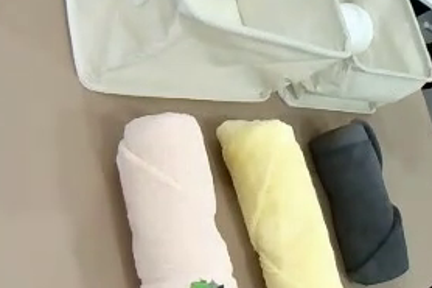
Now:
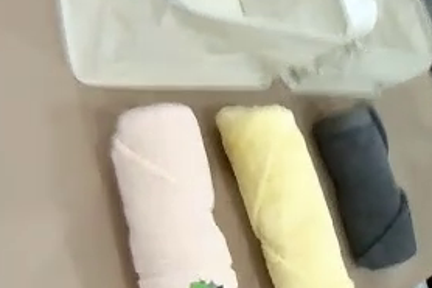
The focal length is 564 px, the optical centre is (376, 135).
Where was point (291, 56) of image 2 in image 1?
[290, 71]
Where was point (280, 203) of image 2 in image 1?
[279, 214]
